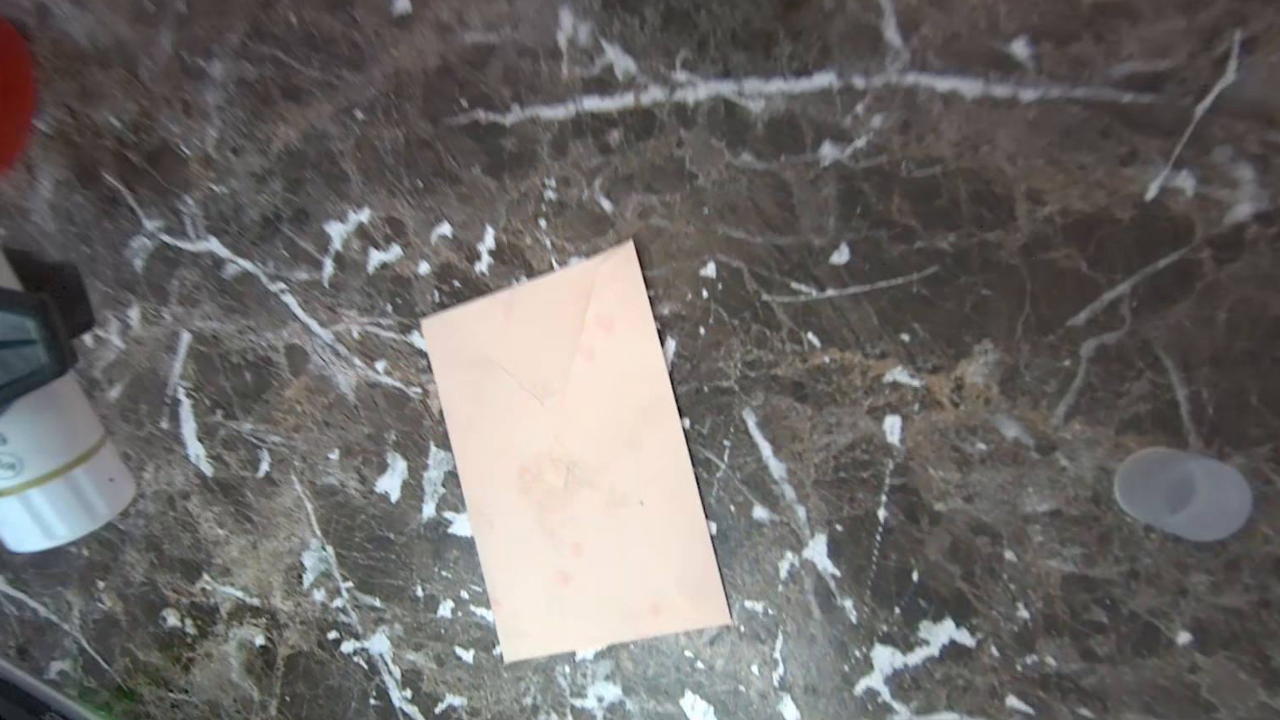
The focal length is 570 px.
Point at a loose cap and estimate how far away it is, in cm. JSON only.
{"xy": [1182, 494], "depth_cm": 19.1}
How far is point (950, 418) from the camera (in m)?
0.22
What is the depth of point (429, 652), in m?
0.29
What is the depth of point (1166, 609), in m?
0.21
